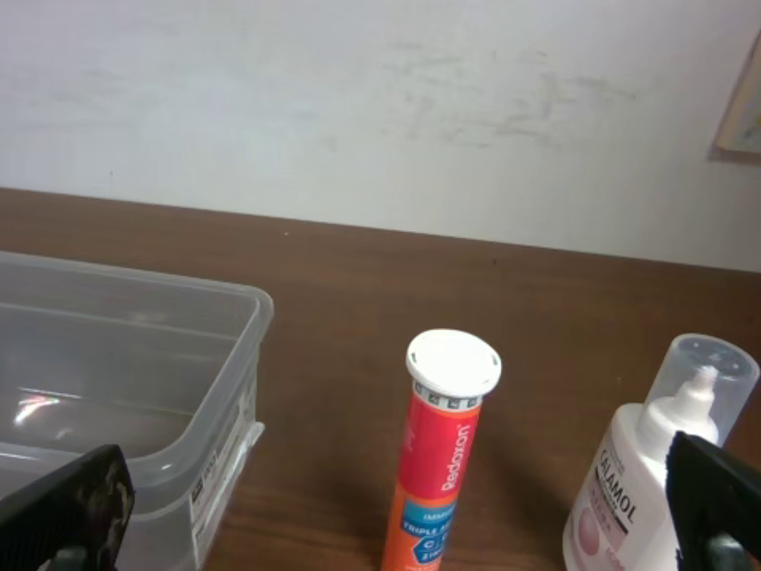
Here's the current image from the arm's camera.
### Give the end-effector-frame move to the white bottle, all three parts. Use mm. Roughly is fine. Say it as you would aloud.
One hundred three millimetres right, then one hundred nineteen millimetres down, then eighty-two millimetres forward.

